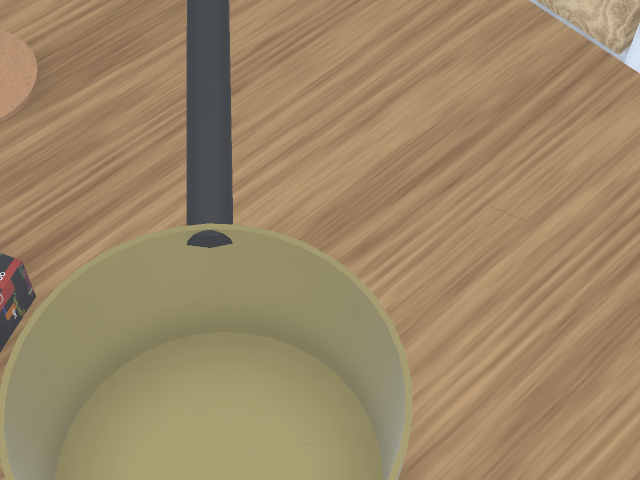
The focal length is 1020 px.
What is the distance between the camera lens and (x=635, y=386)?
1.745 feet

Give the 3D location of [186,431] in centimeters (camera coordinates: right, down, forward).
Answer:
(-6.6, 9.5, 50.8)

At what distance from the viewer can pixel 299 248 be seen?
1.522 ft

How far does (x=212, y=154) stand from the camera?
48.3cm

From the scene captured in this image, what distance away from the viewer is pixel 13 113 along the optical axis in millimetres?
627

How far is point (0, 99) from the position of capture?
0.629 metres

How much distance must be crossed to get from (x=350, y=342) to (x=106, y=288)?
118 millimetres

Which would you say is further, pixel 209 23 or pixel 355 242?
pixel 355 242

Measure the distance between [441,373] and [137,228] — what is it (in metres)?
0.190

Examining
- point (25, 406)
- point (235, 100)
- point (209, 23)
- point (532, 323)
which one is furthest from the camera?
point (235, 100)

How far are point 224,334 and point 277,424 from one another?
59 mm

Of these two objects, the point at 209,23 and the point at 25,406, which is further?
the point at 209,23

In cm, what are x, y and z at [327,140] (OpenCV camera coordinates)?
(0.5, -6.1, 62.2)

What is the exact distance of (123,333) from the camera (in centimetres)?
50.8

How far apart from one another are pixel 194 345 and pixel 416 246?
138 millimetres

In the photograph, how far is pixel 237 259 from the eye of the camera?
19.12 inches

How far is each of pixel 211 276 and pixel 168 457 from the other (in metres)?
0.091

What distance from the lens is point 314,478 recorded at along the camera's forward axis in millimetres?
495

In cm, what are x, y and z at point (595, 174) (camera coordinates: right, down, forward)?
(16.5, -3.9, 61.1)

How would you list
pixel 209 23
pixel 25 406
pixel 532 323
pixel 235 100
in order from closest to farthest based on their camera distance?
pixel 25 406
pixel 209 23
pixel 532 323
pixel 235 100

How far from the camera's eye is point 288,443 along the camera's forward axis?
19.90 inches

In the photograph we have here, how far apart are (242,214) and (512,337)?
0.549 feet
